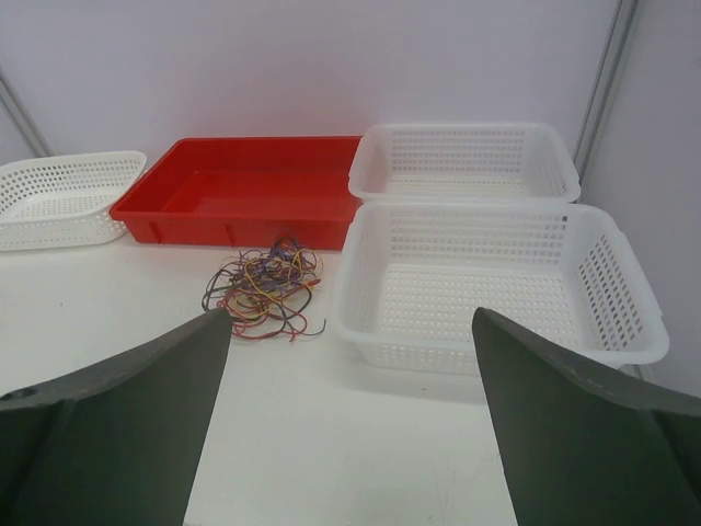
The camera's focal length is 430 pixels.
How far is the spot at pixel 517,259 beyond the spot at pixel 561,406 as seen from the camera? (Unit: millimeters) -> 564
